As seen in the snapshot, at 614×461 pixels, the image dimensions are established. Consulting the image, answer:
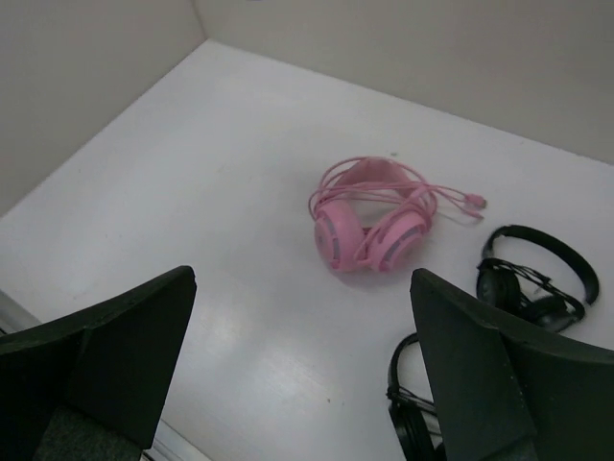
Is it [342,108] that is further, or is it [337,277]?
[342,108]

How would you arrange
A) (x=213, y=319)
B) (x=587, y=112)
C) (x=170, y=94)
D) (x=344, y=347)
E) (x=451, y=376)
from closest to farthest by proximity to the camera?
(x=451, y=376), (x=344, y=347), (x=213, y=319), (x=587, y=112), (x=170, y=94)

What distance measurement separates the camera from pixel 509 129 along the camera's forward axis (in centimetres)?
68.7

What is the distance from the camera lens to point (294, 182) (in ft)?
2.21

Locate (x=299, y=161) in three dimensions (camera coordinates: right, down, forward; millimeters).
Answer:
(-29, -122, 700)

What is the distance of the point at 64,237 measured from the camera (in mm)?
653

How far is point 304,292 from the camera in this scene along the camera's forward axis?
1.847 ft

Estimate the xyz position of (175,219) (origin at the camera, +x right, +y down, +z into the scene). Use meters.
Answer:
(-0.245, -0.014, 0.654)

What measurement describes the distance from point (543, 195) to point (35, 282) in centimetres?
84.9

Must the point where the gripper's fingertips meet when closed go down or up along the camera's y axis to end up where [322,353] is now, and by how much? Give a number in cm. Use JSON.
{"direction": "down", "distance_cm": 15.3}

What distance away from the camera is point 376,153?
0.70 m

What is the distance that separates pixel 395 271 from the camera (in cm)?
56.8

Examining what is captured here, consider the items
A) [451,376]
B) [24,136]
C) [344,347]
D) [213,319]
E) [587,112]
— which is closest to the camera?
[451,376]

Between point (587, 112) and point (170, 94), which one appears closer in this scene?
point (587, 112)

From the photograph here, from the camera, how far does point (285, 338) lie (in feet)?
1.73

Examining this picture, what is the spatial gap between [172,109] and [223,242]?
1.214 feet

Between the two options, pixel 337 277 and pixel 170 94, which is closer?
pixel 337 277

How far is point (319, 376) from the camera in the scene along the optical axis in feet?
1.63

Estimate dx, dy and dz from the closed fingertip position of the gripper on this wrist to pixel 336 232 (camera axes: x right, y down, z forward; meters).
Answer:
(0.033, -0.012, 0.356)

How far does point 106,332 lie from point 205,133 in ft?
2.38

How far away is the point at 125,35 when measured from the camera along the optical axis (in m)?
0.76

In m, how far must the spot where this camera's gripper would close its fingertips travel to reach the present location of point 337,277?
0.43

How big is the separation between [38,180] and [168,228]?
30.9 centimetres

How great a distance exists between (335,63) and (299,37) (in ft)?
0.30

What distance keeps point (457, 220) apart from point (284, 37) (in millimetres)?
531

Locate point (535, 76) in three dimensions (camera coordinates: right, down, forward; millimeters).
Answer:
(348, -239, 588)

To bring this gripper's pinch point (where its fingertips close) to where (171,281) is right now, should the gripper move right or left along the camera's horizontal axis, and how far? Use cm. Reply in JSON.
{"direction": "left", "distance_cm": 4.3}
